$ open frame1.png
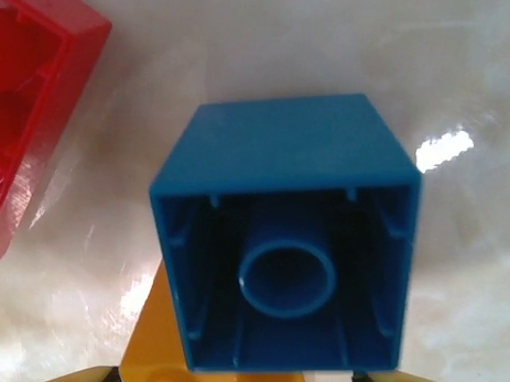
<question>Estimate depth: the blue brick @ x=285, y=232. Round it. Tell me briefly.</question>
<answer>Looks like 2in.</answer>
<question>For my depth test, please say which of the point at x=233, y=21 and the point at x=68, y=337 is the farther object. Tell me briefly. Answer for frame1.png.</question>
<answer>Farther: the point at x=68, y=337</answer>
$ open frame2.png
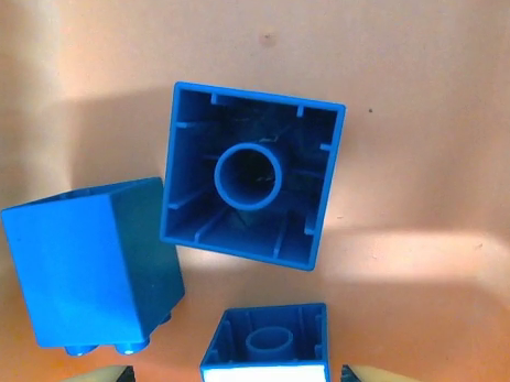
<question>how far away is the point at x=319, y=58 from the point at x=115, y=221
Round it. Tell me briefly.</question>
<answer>It comes to 3in.</answer>
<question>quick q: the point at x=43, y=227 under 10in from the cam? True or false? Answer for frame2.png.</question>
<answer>true</answer>
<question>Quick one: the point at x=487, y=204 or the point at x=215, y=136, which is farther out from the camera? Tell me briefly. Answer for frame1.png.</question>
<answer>The point at x=487, y=204 is deeper.</answer>
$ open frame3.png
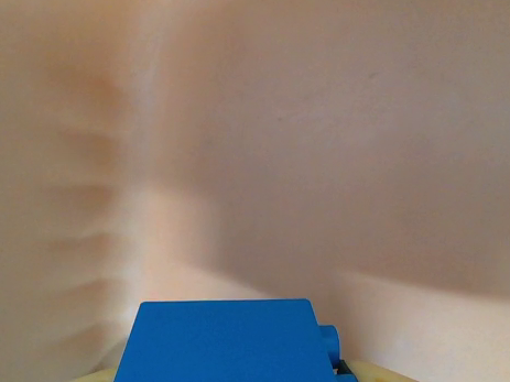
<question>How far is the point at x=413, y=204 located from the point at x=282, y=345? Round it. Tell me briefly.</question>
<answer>Roughly 2in in a straight line.</answer>
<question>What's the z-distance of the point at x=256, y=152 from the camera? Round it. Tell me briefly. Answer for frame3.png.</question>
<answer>Approximately 5in.</answer>
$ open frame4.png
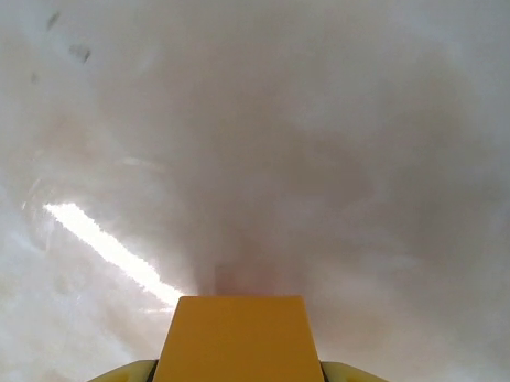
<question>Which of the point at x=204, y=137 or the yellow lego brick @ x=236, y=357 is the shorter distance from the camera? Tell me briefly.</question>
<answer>The yellow lego brick @ x=236, y=357, I think.</answer>
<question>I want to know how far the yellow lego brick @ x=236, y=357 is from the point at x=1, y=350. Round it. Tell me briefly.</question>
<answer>Just about 4in.</answer>
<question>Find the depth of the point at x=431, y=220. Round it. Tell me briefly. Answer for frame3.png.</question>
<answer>I'd say 4in.</answer>
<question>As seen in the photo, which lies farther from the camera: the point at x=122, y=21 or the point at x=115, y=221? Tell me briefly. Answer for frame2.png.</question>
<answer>Looks like the point at x=122, y=21.</answer>
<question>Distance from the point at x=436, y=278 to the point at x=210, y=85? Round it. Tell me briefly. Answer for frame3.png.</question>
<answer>About 3in, straight-line.</answer>
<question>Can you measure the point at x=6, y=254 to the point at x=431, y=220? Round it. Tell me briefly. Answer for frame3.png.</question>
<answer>I get 4in.</answer>
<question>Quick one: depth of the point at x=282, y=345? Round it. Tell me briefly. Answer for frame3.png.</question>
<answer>3in from the camera.</answer>
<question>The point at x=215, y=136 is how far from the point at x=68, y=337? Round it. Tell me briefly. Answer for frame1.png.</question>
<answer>Roughly 3in in a straight line.</answer>
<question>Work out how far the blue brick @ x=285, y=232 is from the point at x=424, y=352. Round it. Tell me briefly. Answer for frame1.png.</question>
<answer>About 3in apart.</answer>
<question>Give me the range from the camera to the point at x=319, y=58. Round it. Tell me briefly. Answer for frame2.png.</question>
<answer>Depth: 5in.</answer>
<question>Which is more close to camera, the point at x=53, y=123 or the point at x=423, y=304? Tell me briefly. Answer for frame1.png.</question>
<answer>the point at x=53, y=123</answer>
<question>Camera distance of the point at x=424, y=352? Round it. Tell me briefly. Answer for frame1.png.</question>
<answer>Maybe 5in.</answer>
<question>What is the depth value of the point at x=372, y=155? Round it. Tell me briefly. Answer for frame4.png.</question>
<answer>Somewhere near 5in.</answer>
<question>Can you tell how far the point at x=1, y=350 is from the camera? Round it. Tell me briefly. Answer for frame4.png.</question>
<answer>Roughly 5in.</answer>
